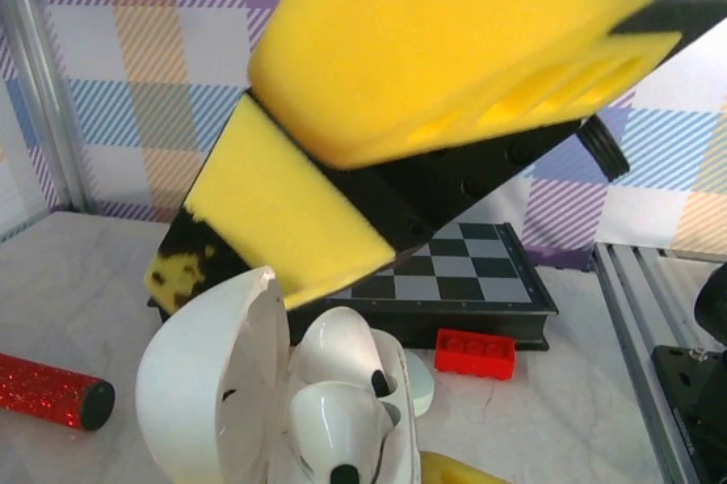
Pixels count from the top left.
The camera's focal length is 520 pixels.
Q: I'd like to know the distance between the red toy brick at (463, 352) and the charging case at (215, 387).
A: Approx. 38.9cm
Q: What does the red toy brick measure across?
A: Approx. 3.7cm
Q: The red glitter cylinder is how far from the camera?
A: Approx. 36.2cm
Q: How long is the red toy brick, measured along its longest visible side?
A: Approx. 6.4cm
